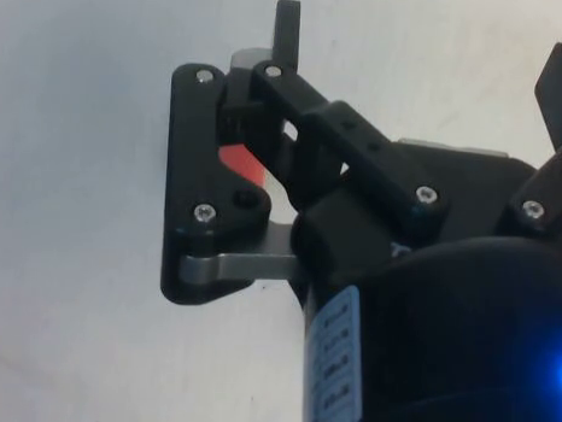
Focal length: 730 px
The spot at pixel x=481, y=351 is 28.0 centimeters above the table.
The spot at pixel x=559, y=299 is 27.1 centimeters above the table.
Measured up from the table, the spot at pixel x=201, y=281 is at 24.6 centimeters.
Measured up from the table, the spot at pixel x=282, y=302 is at 0.0 centimeters.
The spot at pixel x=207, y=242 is 24.6 centimeters above the table.
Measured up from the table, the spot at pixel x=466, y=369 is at 28.3 centimeters.
